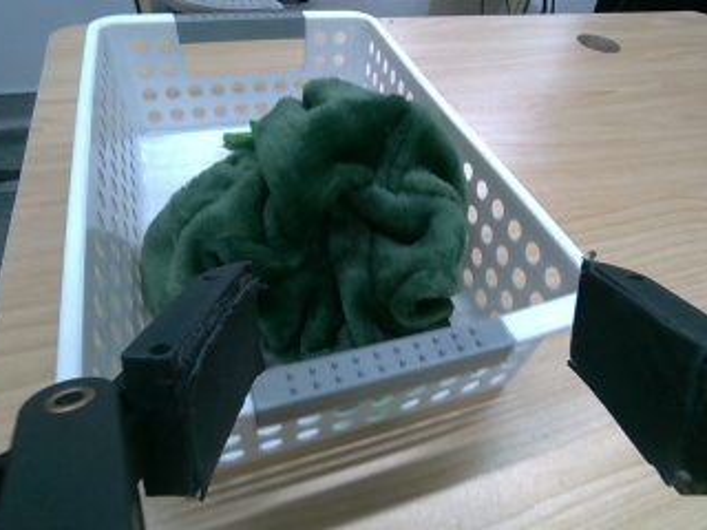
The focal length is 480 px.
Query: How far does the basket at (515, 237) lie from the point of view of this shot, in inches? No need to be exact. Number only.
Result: 8
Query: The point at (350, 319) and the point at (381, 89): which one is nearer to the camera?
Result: point at (350, 319)
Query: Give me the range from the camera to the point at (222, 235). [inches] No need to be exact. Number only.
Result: 7
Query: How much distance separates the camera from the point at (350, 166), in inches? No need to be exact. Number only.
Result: 7
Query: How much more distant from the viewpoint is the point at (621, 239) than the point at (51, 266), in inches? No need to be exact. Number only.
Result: 2
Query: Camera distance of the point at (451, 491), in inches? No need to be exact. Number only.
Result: 7
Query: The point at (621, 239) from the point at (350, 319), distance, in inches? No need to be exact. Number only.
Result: 8
